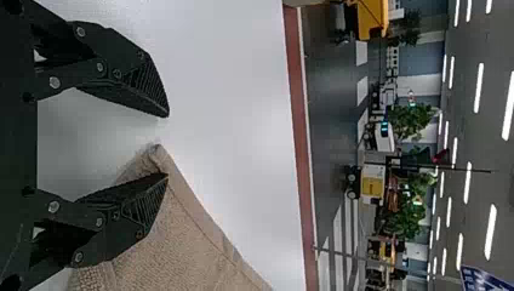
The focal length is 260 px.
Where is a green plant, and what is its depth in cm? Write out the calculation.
Position in the image: (409, 118)
Endpoints: (411, 107), (413, 139)
Span in pixels = √((413 − 411)² + (139 − 107)²) = 32 px
Real span ≈ 101.3 cm
Depth = focal length × real span / span in pixels = 260 × 101.3 / 32 = 823.1 cm
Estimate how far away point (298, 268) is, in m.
0.48
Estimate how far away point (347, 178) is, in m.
5.38
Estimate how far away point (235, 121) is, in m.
0.29
